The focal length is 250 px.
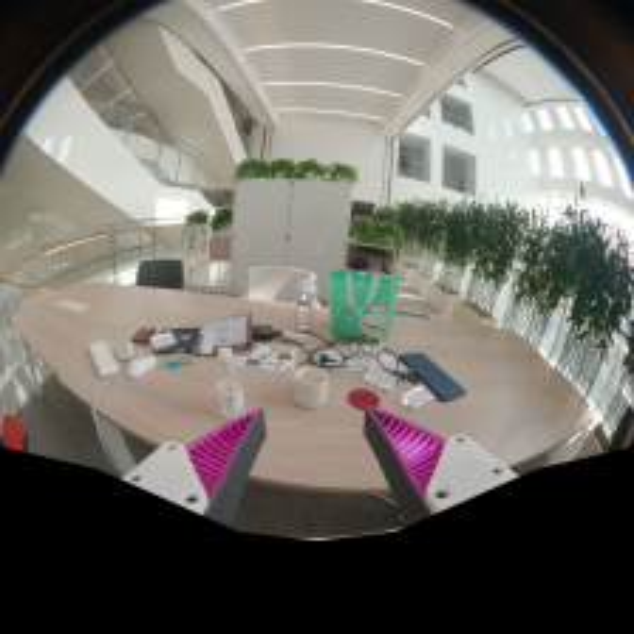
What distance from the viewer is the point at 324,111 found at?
565.6 centimetres

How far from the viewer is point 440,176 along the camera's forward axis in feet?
19.923

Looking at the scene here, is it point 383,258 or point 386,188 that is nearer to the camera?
point 383,258

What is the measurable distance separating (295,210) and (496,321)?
2.882m

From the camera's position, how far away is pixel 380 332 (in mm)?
942

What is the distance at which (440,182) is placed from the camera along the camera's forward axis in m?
6.154

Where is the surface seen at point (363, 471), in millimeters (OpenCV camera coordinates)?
(91, 313, 420)

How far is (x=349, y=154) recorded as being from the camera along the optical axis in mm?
6364

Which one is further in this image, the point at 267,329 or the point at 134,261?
the point at 134,261

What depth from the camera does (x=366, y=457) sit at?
17.95 inches

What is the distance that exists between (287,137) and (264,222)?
5.477 m

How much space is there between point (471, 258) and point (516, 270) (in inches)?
32.93

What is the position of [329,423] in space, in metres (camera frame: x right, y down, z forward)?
(0.026, 0.255, 0.549)

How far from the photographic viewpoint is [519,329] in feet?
7.321

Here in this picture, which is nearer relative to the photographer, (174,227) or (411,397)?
(411,397)

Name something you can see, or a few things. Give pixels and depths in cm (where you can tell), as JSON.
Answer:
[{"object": "round table", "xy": [86, 363]}, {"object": "green container", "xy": [358, 301], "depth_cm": 92.5}]

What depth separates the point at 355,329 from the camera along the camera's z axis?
966 millimetres

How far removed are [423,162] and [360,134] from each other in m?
2.138
